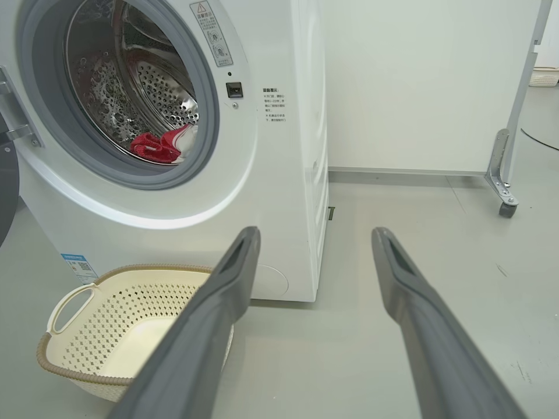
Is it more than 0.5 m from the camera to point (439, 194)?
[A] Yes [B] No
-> A
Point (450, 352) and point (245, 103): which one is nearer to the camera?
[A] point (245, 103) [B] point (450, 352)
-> B
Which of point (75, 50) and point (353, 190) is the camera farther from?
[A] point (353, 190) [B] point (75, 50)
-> A
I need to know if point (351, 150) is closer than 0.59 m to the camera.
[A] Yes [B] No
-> B
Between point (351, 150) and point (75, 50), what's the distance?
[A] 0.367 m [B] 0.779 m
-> B
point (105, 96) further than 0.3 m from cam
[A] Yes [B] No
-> A
